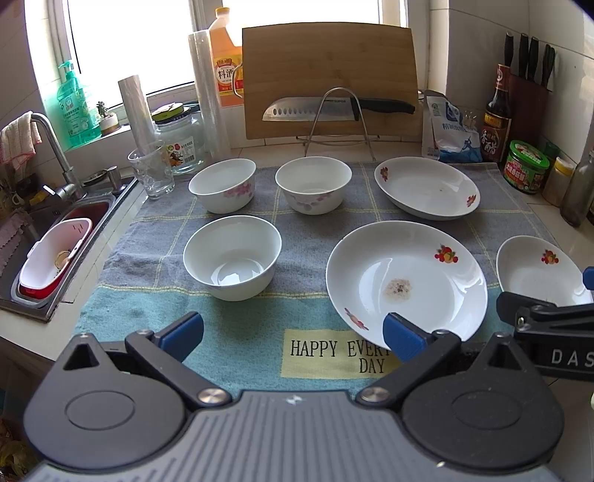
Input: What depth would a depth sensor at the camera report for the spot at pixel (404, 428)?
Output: 4.8 cm
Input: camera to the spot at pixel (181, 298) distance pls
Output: 30.7 cm
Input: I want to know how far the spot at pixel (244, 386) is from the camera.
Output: 23.1 cm
